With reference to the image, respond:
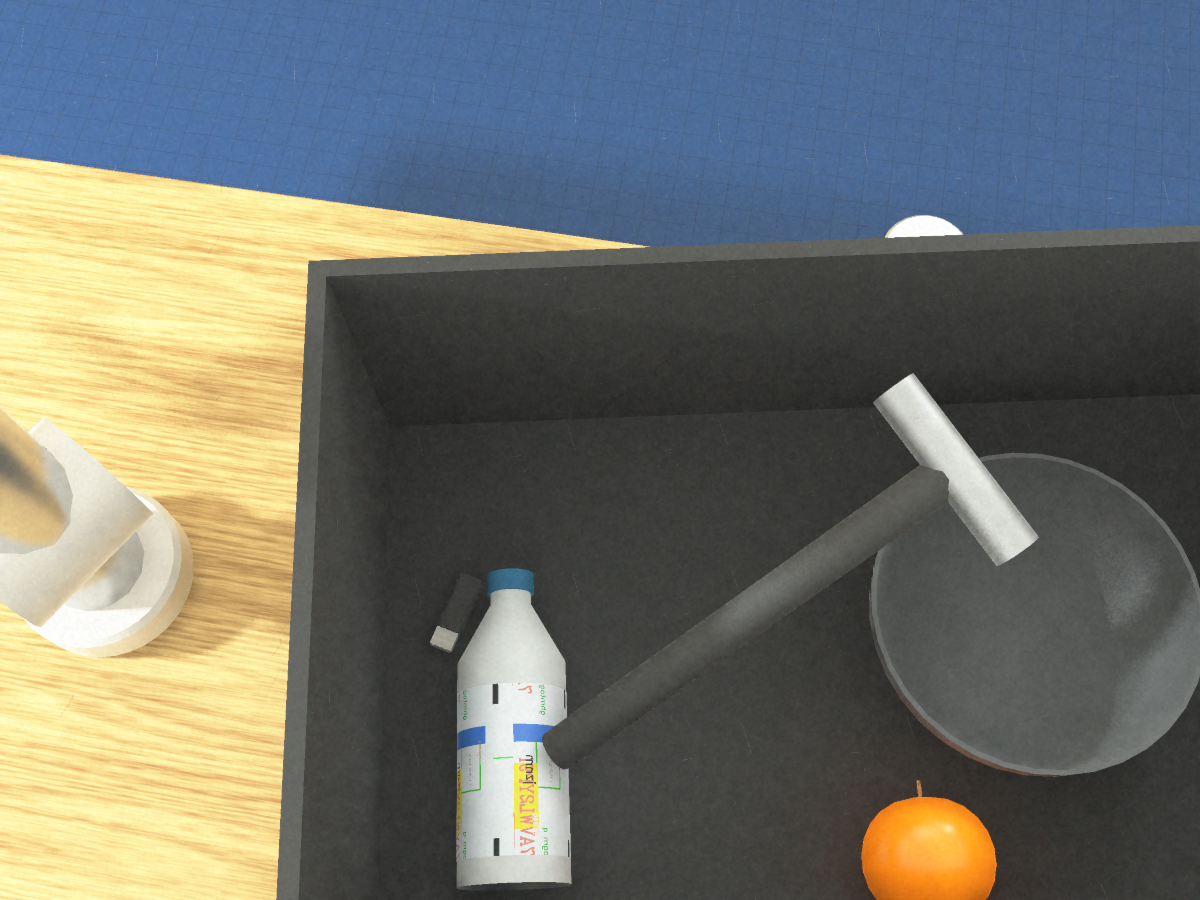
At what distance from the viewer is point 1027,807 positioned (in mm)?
839

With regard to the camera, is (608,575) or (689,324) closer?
(689,324)

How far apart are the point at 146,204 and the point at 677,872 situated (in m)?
0.628

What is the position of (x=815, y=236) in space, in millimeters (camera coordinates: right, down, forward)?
(274, -271, 1689)

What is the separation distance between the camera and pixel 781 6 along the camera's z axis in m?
1.823

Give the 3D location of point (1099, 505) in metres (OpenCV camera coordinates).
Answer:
(0.318, 0.035, 0.847)

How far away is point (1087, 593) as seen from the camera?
872mm

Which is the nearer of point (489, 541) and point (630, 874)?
point (630, 874)

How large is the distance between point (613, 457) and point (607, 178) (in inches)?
34.32

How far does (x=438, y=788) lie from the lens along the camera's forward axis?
849 millimetres

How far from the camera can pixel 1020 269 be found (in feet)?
2.500

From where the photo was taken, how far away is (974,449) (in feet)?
3.046

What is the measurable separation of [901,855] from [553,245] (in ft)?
1.631

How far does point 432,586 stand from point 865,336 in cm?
33.0

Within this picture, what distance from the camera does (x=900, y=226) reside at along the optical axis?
85.6 cm

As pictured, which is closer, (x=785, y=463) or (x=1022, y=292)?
(x=1022, y=292)

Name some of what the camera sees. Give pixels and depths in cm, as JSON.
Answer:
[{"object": "hammer", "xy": [815, 567], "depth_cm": 73.4}, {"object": "bottle", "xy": [510, 748], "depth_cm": 79.0}]

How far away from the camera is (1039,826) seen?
0.834 meters
